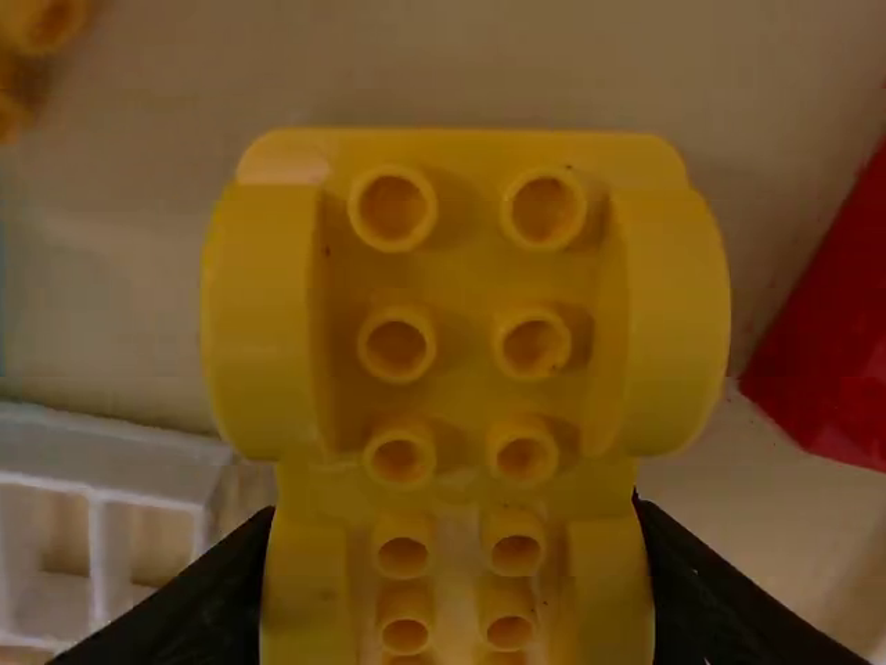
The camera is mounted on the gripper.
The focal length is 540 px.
Using pixel coordinates with the origin at the top-left corner, does the yellow two-stud block at x=460, y=322 have a larger x value than the red block at x=817, y=370? no
If you cropped inward from the left edge of this photo, which would be cut off first, the red block at x=817, y=370 or the yellow two-stud block at x=460, y=322? the yellow two-stud block
